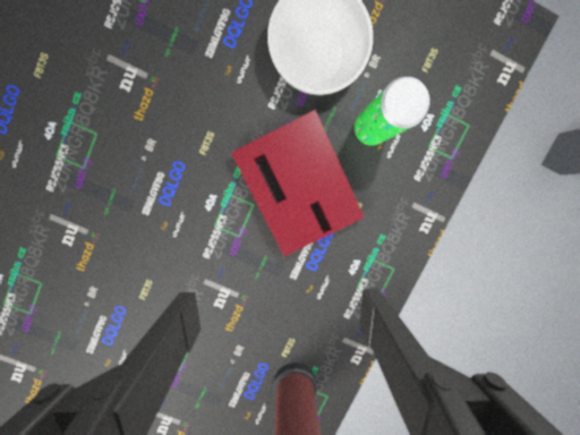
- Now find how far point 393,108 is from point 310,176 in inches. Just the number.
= 6
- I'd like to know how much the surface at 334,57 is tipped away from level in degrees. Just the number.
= 0
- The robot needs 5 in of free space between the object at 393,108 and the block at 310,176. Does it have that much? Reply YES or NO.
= NO
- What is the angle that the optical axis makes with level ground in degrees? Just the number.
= 83
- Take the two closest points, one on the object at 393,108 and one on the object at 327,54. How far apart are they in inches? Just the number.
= 2
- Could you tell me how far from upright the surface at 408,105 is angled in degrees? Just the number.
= 90
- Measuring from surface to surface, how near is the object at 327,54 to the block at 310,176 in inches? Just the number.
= 1
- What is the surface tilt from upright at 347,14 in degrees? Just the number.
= 37
